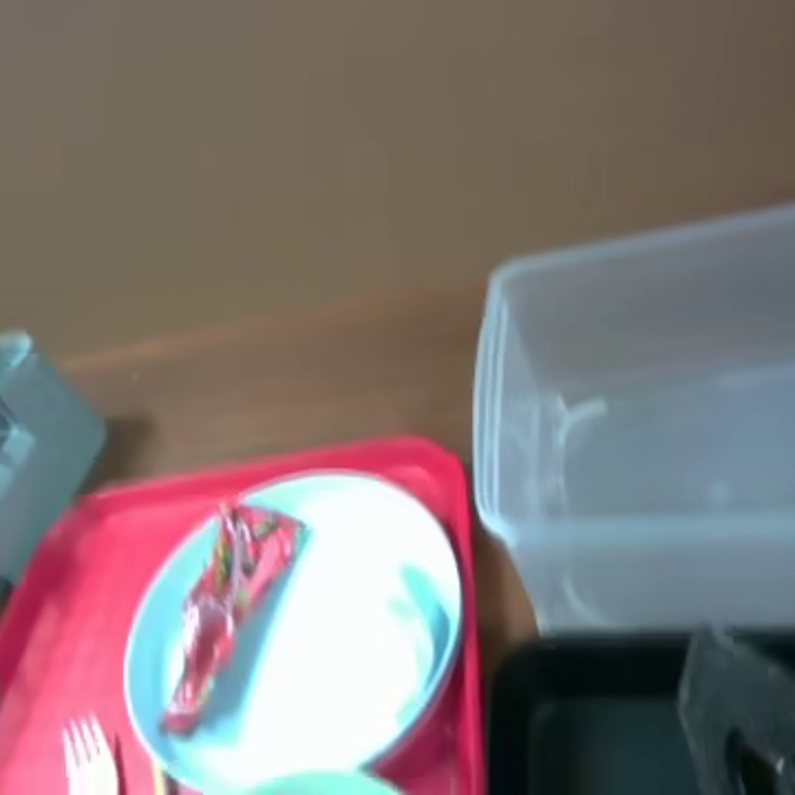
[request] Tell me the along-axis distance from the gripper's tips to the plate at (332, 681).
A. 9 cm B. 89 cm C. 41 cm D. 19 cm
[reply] D.
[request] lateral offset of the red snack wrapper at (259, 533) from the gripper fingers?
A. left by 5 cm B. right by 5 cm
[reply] A.
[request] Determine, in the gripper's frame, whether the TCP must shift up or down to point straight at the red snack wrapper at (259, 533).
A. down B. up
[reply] A.
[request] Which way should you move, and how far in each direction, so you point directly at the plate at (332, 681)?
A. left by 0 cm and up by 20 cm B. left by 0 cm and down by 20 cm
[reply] B.
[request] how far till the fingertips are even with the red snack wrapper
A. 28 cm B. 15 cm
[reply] A.
